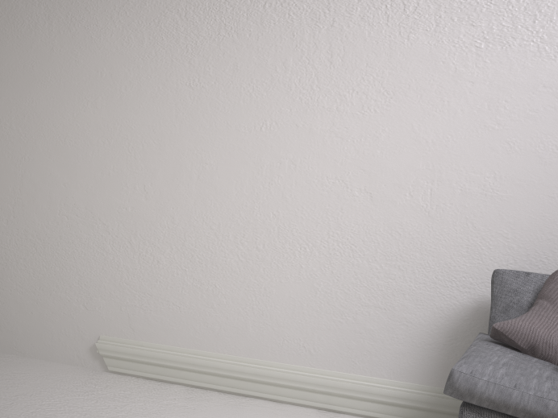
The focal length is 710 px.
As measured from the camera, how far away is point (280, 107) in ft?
11.6

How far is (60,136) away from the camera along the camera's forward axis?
4.01m

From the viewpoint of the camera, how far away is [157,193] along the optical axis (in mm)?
3775

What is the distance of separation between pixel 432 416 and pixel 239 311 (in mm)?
1056

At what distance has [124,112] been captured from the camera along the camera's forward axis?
3864mm

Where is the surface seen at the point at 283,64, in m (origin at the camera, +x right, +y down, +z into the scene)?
(0.02, -0.72, 3.54)

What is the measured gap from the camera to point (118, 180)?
12.7 feet

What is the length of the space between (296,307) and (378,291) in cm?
42

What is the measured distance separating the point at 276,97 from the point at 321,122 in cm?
27

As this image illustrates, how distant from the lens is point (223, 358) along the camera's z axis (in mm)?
3594

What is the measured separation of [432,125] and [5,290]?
2.58 m

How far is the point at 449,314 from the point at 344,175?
0.81m

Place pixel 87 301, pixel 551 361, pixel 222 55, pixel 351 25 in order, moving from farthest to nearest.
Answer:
pixel 87 301 → pixel 222 55 → pixel 351 25 → pixel 551 361

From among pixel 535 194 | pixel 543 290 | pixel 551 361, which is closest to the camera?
pixel 551 361

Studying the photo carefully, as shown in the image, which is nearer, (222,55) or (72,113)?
(222,55)

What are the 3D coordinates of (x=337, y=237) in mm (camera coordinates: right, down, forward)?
(279, 135, 3416)

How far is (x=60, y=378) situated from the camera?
3.63 m

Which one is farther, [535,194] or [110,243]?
[110,243]

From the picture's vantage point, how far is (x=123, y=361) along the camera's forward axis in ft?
12.4

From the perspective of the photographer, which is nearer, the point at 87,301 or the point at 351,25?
the point at 351,25

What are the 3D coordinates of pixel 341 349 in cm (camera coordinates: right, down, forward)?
(30, 67, 339)

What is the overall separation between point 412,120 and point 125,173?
156 cm

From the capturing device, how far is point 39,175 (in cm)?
405
